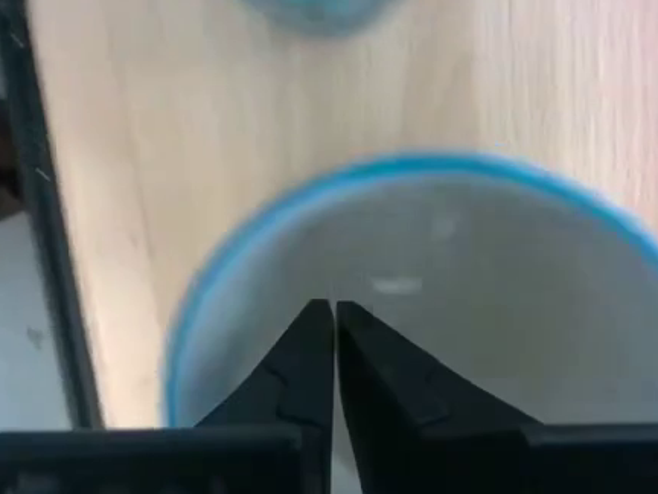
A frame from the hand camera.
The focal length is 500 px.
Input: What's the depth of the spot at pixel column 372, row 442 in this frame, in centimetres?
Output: about 8.2 cm
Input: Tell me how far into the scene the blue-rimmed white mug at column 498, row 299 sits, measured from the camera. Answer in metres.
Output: about 0.225 m
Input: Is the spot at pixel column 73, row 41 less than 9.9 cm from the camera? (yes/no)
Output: no
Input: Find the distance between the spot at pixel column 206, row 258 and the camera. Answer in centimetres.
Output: about 23.7 cm
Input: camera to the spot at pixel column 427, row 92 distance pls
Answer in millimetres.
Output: about 212 mm
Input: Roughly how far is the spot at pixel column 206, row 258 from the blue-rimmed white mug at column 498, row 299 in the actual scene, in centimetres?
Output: about 13.6 cm
